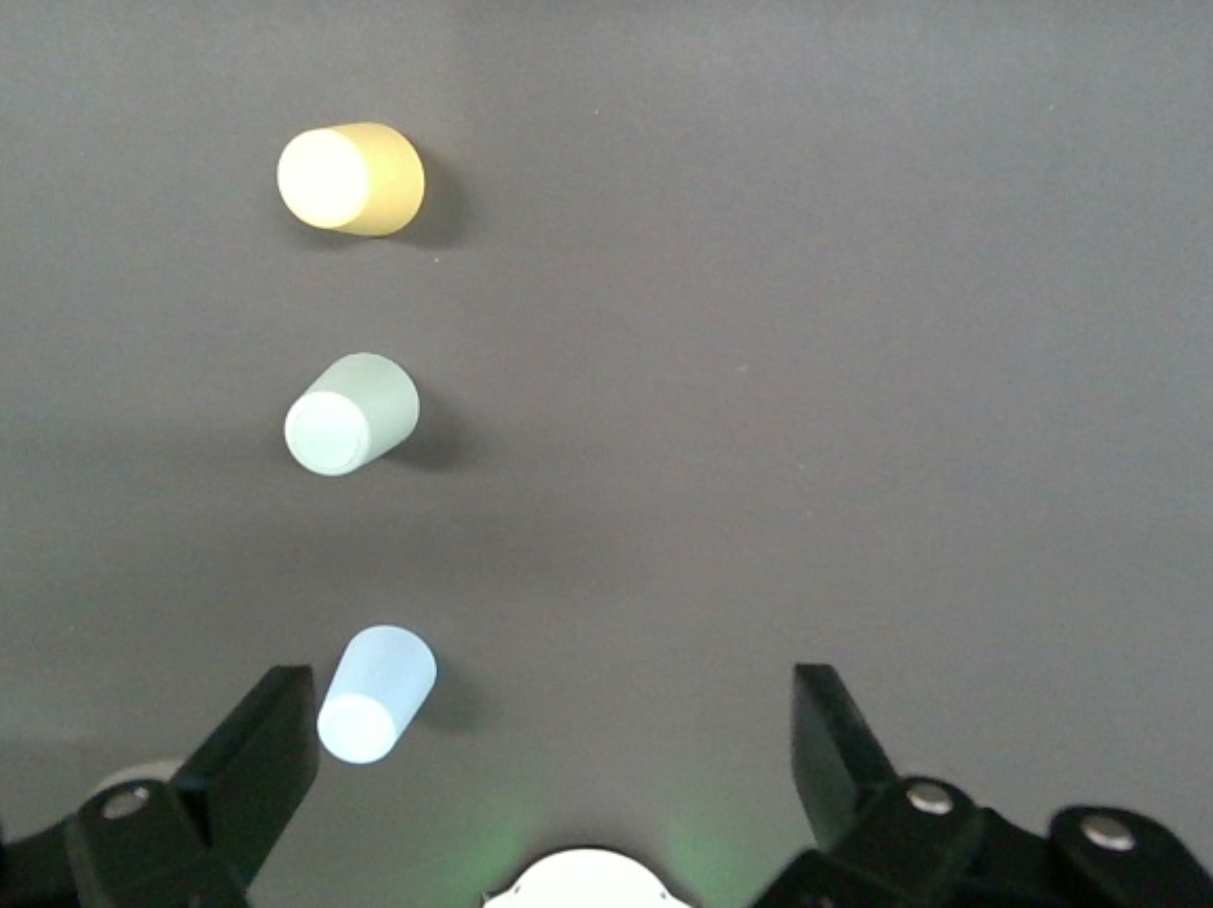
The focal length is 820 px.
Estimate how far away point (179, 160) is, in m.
0.562
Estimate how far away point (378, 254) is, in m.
0.574
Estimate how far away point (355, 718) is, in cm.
56.8
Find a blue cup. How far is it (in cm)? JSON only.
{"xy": [378, 690], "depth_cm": 58.3}
